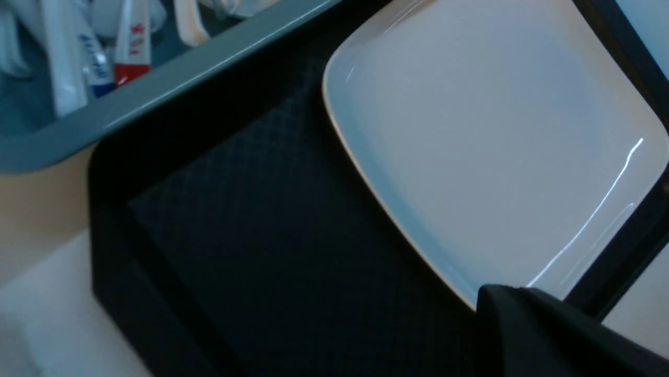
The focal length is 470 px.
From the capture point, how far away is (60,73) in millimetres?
240

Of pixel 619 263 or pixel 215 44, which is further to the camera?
pixel 619 263

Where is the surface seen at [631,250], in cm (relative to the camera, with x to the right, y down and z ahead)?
(23.5, 4.4, 37.9)

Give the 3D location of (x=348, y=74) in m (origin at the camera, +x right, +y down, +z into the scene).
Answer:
(0.008, -0.080, 0.315)

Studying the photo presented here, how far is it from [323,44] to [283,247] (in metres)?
0.139

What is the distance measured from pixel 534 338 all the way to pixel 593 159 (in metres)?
0.338

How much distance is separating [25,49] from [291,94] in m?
0.151

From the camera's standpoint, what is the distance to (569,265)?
356mm

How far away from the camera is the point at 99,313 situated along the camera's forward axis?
0.256 metres

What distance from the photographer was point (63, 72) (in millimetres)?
241

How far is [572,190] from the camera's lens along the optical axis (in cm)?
36.8

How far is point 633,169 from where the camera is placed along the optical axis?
0.389 metres

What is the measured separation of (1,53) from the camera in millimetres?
253

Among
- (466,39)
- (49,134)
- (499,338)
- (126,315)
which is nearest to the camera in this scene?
(499,338)

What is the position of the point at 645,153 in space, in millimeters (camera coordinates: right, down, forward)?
(257, -34, 394)

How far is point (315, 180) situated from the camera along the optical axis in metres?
0.304

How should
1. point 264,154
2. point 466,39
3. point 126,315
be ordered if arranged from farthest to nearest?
1. point 466,39
2. point 264,154
3. point 126,315

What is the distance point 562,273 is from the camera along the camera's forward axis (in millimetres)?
353

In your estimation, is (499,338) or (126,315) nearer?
(499,338)

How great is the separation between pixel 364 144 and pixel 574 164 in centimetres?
17.8

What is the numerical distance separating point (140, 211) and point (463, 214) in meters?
0.212

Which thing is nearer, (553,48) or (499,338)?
(499,338)

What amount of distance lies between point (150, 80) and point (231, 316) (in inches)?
5.65
